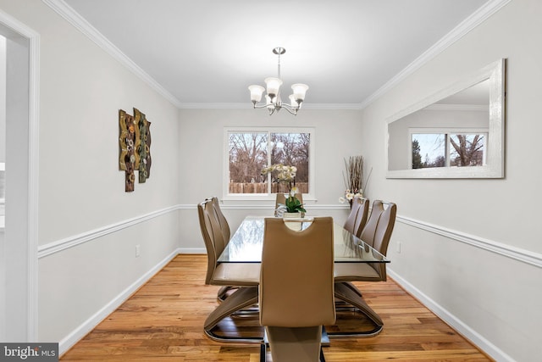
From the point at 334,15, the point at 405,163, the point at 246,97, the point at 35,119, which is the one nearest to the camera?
the point at 35,119

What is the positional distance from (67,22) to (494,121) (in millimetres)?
3105

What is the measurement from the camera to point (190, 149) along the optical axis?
475 centimetres

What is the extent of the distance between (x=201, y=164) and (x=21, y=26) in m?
3.14

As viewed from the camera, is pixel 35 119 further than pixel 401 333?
No

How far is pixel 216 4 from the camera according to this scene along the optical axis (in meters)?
2.03

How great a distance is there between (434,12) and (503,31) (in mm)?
462

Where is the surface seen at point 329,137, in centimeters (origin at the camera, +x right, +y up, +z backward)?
(95, 71, -478)

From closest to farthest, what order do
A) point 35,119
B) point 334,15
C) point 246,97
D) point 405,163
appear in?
point 35,119 < point 334,15 < point 405,163 < point 246,97

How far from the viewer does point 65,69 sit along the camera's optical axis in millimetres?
2100

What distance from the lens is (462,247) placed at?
2.34 meters

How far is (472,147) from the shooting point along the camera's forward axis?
7.23ft

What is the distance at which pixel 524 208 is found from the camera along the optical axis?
5.78 feet

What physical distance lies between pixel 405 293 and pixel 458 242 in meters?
1.06

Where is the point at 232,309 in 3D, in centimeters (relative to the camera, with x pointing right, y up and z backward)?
(-30, -101, -229)

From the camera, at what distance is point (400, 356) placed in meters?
2.02

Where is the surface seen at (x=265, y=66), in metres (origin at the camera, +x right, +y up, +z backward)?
(-0.06, 1.23, -3.14)

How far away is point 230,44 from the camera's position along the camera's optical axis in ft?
8.65

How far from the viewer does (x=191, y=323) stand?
8.16ft

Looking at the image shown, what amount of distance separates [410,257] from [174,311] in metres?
2.51

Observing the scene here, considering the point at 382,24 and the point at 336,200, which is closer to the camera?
the point at 382,24

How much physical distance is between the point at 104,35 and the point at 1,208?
1633 millimetres
